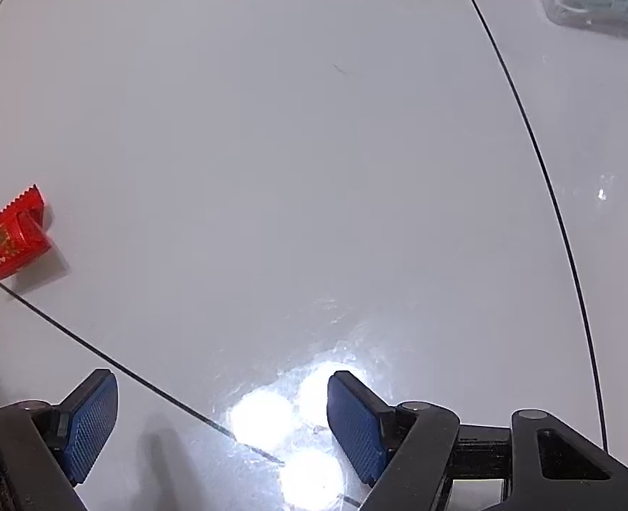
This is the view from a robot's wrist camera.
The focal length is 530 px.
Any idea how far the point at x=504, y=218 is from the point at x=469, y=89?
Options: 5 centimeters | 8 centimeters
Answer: 8 centimeters
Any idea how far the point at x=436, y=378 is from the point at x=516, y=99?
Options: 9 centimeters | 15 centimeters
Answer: 15 centimeters
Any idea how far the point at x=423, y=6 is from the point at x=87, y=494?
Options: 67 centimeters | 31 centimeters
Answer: 31 centimeters
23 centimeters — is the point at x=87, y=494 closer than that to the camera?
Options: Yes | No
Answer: Yes
